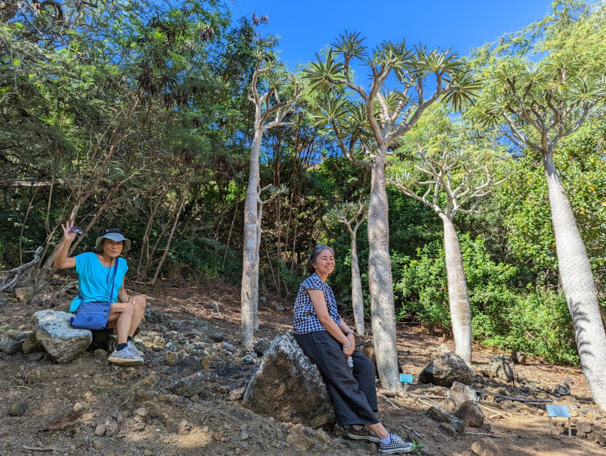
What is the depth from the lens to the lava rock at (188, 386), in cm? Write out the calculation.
Opposite edges: (171, 391), (206, 380)
Actual span across the line of sight ≈ 28.0 cm
Span in pixels = √((206 - 171)² + (391 - 380)²) = 37 px
Focal length ≈ 380 px
Distance from the camera = focal length · actual span / span in pixels = 380 · 28.0 / 37 = 287.6 cm
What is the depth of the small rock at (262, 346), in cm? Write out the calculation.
Opposite edges: (268, 340), (257, 355)
Actual span across the line of sight ≈ 26.1 cm
Span in pixels = √((268 - 257)² + (355 - 340)²) = 19 px
Distance from the camera = focal length · actual span / span in pixels = 380 · 26.1 / 19 = 522.0 cm
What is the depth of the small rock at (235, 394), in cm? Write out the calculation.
Opposite edges: (227, 398), (245, 391)
Actual span across the line of sight ≈ 14.9 cm
Span in pixels = √((245 - 227)² + (398 - 391)²) = 19 px
Distance from the camera = focal length · actual span / span in pixels = 380 · 14.9 / 19 = 298.0 cm
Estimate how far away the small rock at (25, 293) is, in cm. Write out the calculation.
Opposite edges: (14, 291), (33, 291)
Actual span across the line of sight ≈ 27.1 cm
Span in pixels = 33 - 14 = 19 px
Distance from the camera = focal length · actual span / span in pixels = 380 · 27.1 / 19 = 542.0 cm
